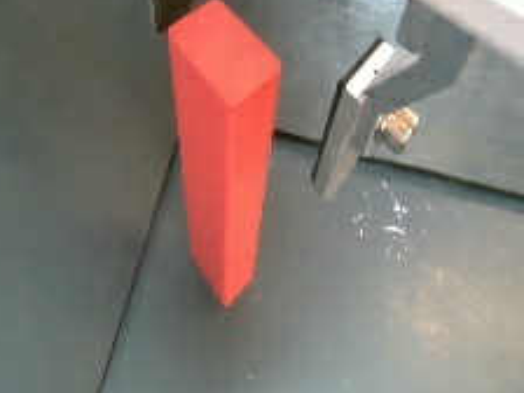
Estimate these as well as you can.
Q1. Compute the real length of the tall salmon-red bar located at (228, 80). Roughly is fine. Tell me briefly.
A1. It measures roughly 0.15 meters.

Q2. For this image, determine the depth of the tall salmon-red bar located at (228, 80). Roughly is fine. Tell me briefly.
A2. Roughly 0.13 meters.

